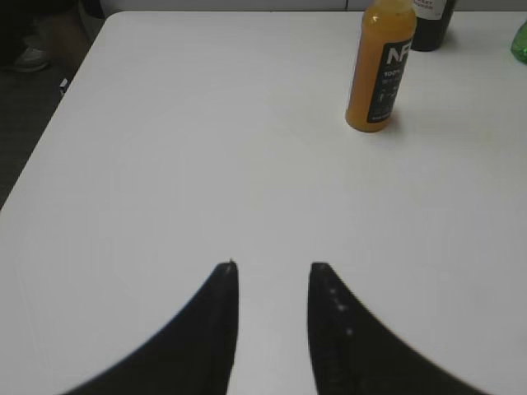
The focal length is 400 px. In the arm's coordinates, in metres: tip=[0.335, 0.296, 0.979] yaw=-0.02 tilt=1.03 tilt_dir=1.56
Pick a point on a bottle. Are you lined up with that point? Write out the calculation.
Bottle: pixel (389, 20)
Where the gripper would land if it went straight down: below the picture
Offset right in the picture ≈ 0.095 m
Offset up in the picture ≈ 0.264 m
Picture right, in the arm's axes = (cos(yaw), sin(yaw)) = (cos(-0.02), sin(-0.02)) = (1.000, -0.020)
Picture up, in the arm's axes = (-sin(yaw), cos(yaw)) = (0.020, 1.000)
Move = offset right × picture right + offset up × picture up = 0.095 × (1.000, -0.020) + 0.264 × (0.020, 1.000) = (0.100, 0.262) m
Goal = tip + move = (0.335, 0.296) + (0.100, 0.262) = (0.435, 0.558) m
Distance to move = √(0.100² + 0.262²) = 0.280 m
Lined up (within 0.02 m)? 0.280 ≥ 0.02, so no
